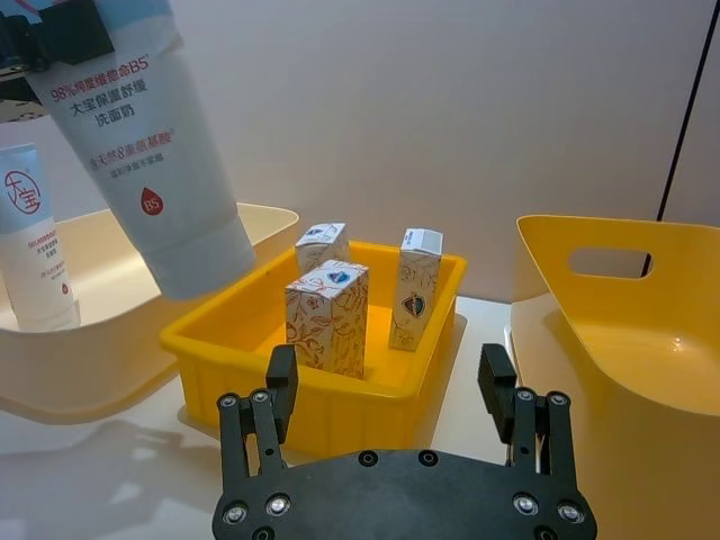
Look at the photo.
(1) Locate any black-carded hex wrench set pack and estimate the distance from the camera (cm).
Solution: I can't see the black-carded hex wrench set pack here.
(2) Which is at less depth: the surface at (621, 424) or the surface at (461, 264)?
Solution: The surface at (621, 424) is closer to the camera.
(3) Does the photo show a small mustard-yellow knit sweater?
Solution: Nope
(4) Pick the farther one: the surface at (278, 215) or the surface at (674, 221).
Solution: That would be the surface at (278, 215).
